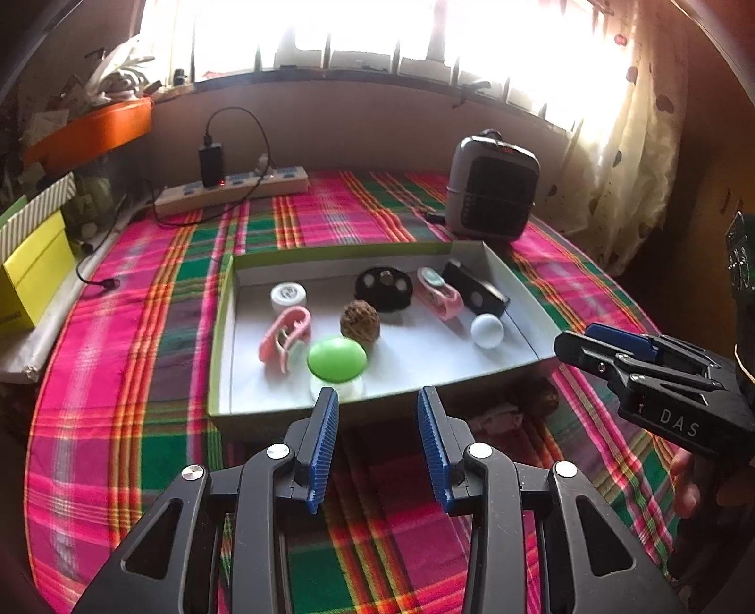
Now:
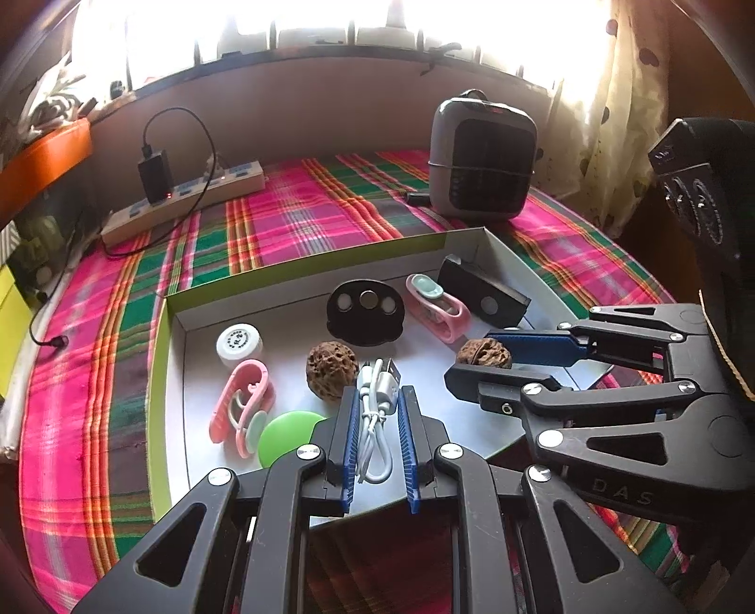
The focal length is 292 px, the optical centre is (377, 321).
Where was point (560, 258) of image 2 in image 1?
[549, 277]
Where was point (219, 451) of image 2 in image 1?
[262, 367]
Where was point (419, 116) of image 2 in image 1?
[446, 145]
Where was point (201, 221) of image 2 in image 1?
[251, 209]
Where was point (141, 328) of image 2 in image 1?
[197, 281]
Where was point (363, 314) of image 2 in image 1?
[381, 289]
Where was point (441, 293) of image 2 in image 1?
[443, 283]
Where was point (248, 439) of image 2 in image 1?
[289, 360]
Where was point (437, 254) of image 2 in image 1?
[443, 257]
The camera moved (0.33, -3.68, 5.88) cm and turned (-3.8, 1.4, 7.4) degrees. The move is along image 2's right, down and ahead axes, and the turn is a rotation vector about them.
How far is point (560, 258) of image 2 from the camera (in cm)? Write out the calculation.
Same point in image 1: (549, 277)
Lens distortion: too large to triangulate
Depth by eye ≈ 26.6 cm
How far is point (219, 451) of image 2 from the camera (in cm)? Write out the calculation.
Same point in image 1: (262, 367)
Lens distortion: too large to triangulate
Depth by eye ≈ 12.4 cm
